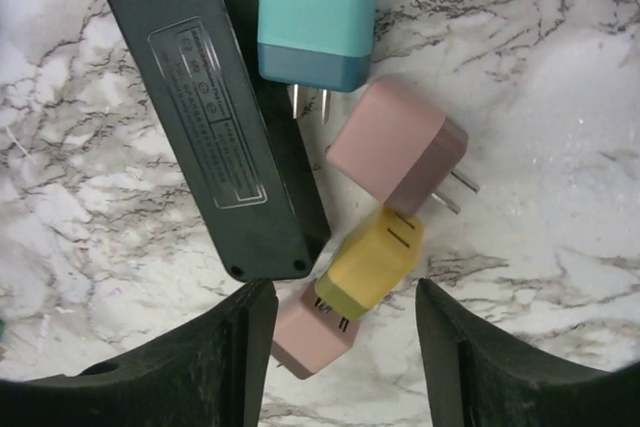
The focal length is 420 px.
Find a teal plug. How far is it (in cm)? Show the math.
Pixel: (314, 39)
Edge pixels: (259, 61), (370, 61)
Size in pixels = 370 − 259 = 111 px
Physical size ≈ 4.3 cm
Depth = focal length × physical size ÷ size in pixels = 420 × 4.3 ÷ 111 = 16.3 cm
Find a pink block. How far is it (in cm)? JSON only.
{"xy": [309, 333], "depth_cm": 22.6}
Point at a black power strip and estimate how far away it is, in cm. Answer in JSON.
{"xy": [227, 145], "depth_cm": 17.8}
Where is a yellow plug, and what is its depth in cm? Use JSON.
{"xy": [372, 263], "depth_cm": 17.8}
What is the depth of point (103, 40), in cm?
20.5
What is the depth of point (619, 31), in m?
0.151
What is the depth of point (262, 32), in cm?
15.6
